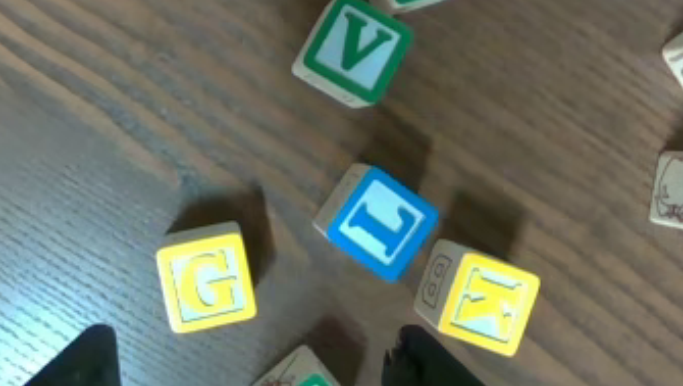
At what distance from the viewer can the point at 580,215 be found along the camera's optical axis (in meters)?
0.28

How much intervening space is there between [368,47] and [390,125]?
0.143ft

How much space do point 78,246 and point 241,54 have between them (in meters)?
0.10

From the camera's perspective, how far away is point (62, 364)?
7.8 centimetres

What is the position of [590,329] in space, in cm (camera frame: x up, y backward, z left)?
(-5.4, -28.9, -9.8)

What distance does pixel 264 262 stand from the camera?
26.0 centimetres

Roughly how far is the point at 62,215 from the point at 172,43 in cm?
7.8

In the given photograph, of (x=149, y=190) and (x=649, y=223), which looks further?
(x=649, y=223)

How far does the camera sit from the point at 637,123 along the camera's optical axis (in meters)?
0.28

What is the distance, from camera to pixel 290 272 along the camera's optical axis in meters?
0.26

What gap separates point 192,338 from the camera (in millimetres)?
257

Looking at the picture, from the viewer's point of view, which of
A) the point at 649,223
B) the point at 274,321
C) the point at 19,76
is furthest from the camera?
the point at 649,223

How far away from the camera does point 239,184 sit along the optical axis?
0.838 ft

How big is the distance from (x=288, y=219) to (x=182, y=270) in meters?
0.05

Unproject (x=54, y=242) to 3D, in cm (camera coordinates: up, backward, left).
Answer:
(-1.9, -24.3, 11.0)

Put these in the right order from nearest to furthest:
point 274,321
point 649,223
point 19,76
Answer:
point 19,76, point 274,321, point 649,223

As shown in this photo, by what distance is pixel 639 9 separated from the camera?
0.922ft

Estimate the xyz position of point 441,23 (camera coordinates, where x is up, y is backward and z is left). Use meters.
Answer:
(0.067, -0.265, -0.039)

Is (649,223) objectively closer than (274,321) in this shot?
No

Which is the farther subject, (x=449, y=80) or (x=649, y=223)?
(x=649, y=223)

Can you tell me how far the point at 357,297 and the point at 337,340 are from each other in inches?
0.73

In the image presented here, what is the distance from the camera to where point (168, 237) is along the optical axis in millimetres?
237

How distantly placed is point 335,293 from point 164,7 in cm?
13.0
